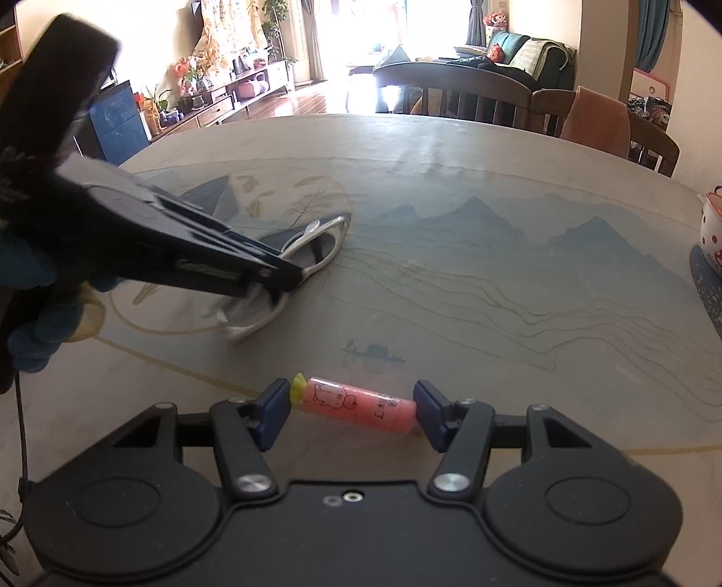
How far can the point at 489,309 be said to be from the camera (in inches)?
7.93

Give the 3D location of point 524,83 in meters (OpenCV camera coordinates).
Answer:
(0.877, -1.164, 1.277)

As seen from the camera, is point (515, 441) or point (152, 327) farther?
point (152, 327)

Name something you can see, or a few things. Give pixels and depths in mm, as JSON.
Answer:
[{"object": "pink tube", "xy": [357, 404], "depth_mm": 134}, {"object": "sunglasses", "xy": [316, 244], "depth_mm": 234}]

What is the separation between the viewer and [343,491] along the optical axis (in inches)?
2.18

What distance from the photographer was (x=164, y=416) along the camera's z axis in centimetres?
7.6

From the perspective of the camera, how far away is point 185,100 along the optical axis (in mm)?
2397

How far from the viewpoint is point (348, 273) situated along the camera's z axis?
234 mm

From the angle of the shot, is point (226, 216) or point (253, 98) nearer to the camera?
point (226, 216)

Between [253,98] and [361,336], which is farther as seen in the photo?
[253,98]

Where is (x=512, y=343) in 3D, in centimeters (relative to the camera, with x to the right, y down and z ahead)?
(9.4, 2.0, 18.4)

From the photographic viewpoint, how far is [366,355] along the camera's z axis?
0.19 metres

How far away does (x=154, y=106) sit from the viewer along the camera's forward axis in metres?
1.96

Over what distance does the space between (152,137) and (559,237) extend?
9.204 feet

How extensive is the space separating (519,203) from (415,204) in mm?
101

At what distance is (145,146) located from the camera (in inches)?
75.74

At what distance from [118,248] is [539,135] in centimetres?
53.9

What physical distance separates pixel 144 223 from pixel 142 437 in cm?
6.9
